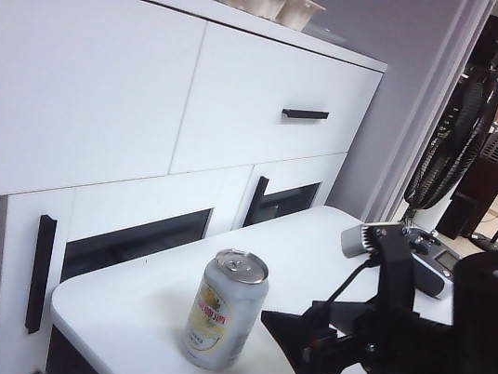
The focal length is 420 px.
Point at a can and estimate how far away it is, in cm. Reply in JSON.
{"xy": [233, 287], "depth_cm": 38.8}
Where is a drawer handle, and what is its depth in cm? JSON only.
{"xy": [291, 113], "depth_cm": 70.8}
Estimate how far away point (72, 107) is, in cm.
40.4
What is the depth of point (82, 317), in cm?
45.1
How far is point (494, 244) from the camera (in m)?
3.441
